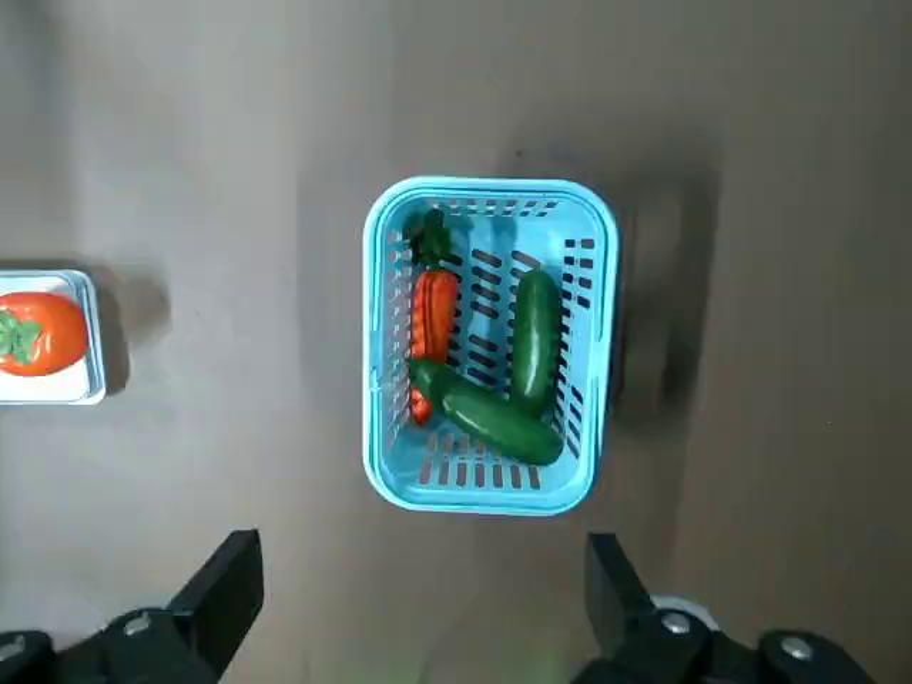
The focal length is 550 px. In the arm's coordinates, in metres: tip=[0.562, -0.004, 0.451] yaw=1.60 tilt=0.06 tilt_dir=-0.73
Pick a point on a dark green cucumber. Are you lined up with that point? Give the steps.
Dark green cucumber: pixel (476, 409)
Where the gripper would land: (469, 329)
Gap right in the picture ≈ 0.009 m
Gap up in the picture ≈ -0.067 m
Picture right, in the arm's axes = (cos(yaw), sin(yaw)) = (cos(1.60), sin(1.60)) = (-0.029, 1.000)
Picture up, in the arm's axes = (-sin(yaw), cos(yaw)) = (-1.000, -0.029)
Move = gap right × picture right + gap up × picture up = 0.009 × (-0.029, 1.000) + (-0.067) × (-1.000, -0.029) = (0.067, 0.011) m
Goal = tip + move = (0.562, -0.004) + (0.067, 0.011) = (0.629, 0.007) m
Distance to move = √(0.067² + 0.011²) = 0.068 m
Lined up (within 0.02 m)? 0.068 ≥ 0.02, so no
